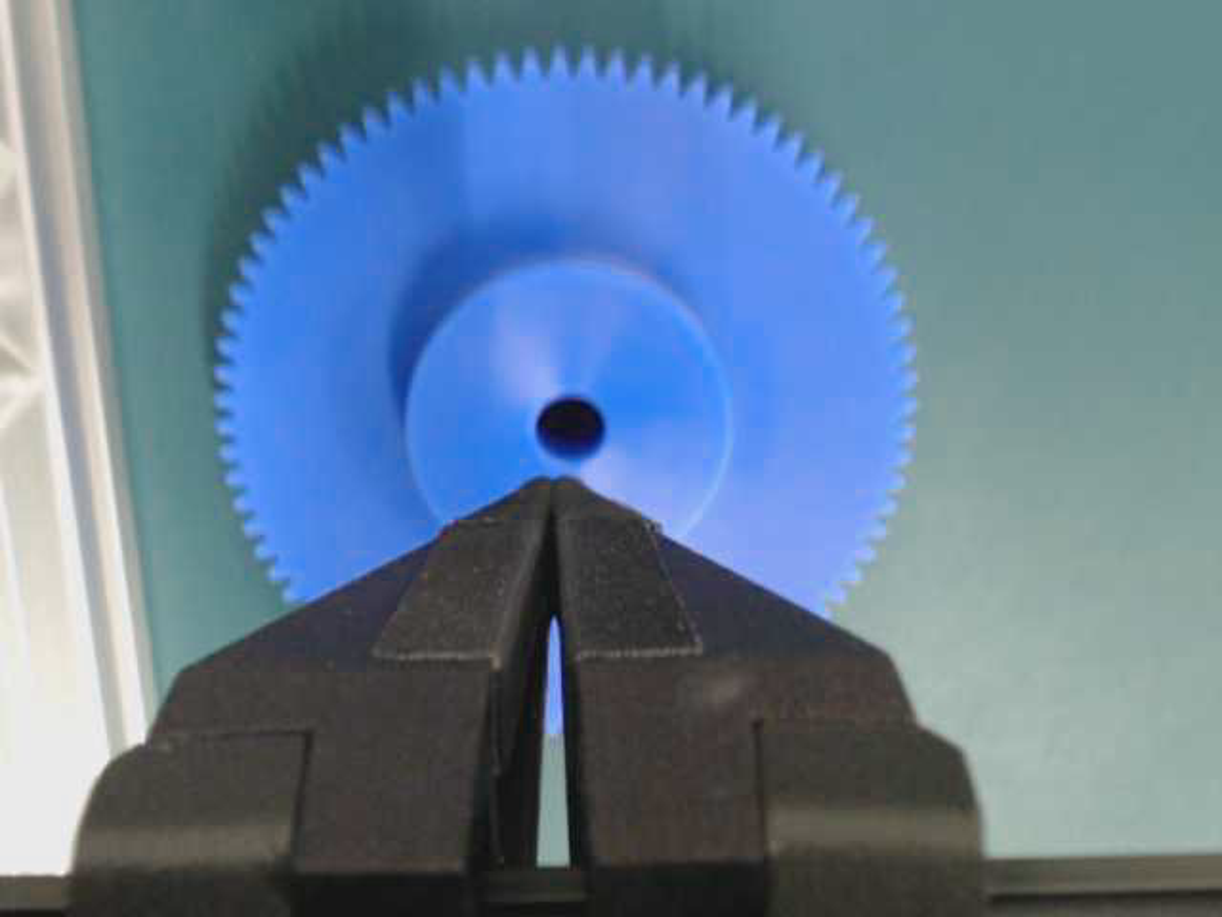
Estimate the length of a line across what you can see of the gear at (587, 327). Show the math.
Real span ≈ 12.7 cm
Opposite edges: (225, 321), (906, 334)
Span in pixels = √((906 − 225)² + (334 − 321)²) = 681 px
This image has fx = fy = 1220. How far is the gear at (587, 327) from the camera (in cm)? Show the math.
Depth = focal length × real span ÷ span in pixels = 1220 × 12.7 ÷ 681 = 22.8 cm
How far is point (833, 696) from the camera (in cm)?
9.0
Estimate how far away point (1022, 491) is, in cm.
25.0
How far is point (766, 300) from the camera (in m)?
0.225
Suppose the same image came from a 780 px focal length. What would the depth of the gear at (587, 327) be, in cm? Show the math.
Depth = focal length × real span ÷ span in pixels = 780 × 12.7 ÷ 681 = 14.5 cm
